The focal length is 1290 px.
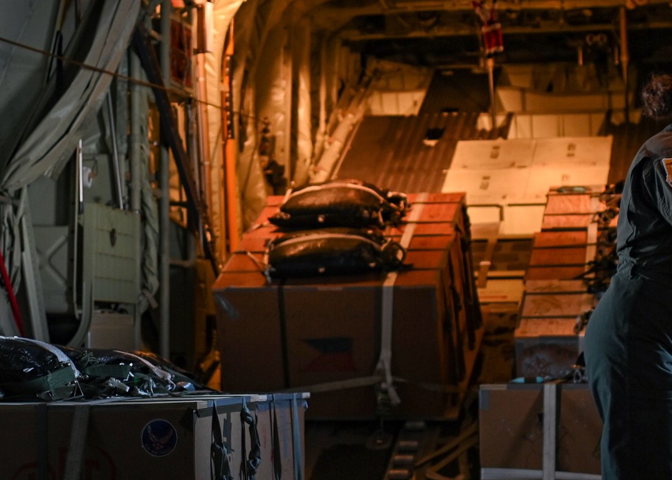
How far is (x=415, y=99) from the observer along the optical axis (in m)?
14.9

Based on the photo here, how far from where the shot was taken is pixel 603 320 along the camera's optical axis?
13.7 feet

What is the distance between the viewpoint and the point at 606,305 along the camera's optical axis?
4165 mm

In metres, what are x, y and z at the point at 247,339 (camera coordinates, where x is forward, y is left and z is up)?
(8.48, 0.57, -0.65)

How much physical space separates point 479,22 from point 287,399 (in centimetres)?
927

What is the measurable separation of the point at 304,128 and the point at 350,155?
24.4 inches

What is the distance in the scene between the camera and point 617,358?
406cm

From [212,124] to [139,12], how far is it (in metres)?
2.06

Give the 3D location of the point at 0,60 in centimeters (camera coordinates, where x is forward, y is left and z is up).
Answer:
(793, 199, 107)

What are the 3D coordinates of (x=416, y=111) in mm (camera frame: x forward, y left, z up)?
(14733, -913, 1463)

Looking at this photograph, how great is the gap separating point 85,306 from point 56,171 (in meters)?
0.88

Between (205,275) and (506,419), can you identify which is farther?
(205,275)

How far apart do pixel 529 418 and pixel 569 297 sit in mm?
2326

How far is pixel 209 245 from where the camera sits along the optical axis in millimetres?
10449

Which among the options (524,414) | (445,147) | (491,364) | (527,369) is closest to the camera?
(524,414)

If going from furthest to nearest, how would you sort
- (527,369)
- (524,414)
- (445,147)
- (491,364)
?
(445,147)
(491,364)
(527,369)
(524,414)

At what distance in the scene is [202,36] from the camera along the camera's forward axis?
10.4 m

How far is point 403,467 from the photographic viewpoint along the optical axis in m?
7.90

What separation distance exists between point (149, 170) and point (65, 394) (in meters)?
5.05

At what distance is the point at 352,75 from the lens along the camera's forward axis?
14.8 meters

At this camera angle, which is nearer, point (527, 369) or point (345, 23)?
point (527, 369)

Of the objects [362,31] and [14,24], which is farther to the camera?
[362,31]

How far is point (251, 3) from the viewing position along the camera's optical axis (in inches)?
445
